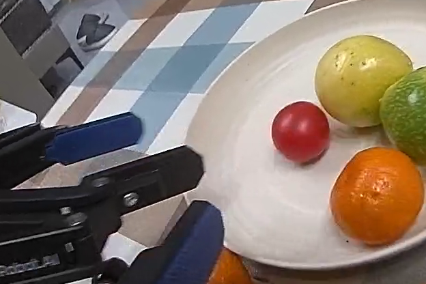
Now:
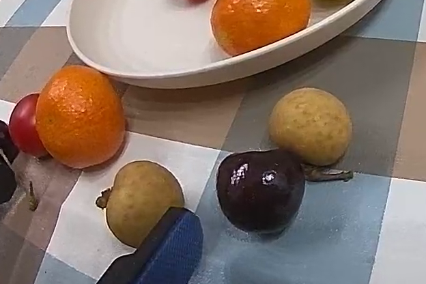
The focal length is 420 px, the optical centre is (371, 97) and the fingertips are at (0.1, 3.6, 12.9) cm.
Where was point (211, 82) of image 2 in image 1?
[336, 268]
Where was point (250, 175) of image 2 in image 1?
out of view
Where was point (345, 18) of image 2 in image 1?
out of view
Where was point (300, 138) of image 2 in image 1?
out of view
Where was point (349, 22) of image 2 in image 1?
out of view
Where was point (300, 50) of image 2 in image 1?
[419, 240]
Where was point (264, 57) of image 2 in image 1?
[385, 253]
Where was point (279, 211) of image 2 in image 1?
out of view
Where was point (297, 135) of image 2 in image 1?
out of view
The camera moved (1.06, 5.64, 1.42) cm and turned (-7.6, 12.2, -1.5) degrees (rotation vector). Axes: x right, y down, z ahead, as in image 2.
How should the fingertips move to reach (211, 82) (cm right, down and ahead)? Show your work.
Match in image 1: (336, 268)
Lens distortion: too large to triangulate
Depth ≈ 15.7 cm
Right of the camera ≈ -6.3 cm
Down from the camera ≈ -0.6 cm
From the fingertips = (right, down, depth) − fingertips = (-6.3, -0.6, 15.7) − (0.1, 3.6, 12.9) = (-6.4, -4.2, 2.8) cm
If I closed now, would that point be between the fingertips? no
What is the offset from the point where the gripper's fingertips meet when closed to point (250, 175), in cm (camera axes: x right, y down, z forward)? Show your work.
Match in image 1: out of view, so can't triangulate
Depth ≈ 12.3 cm
Right of the camera ≈ -3.7 cm
Down from the camera ≈ 2.4 cm
From the fingertips = (right, down, depth) − fingertips = (-3.7, 2.4, 12.3) − (0.1, 3.6, 12.9) = (-3.8, -1.2, -0.6) cm
If I closed now, would that point be between the fingertips? maybe
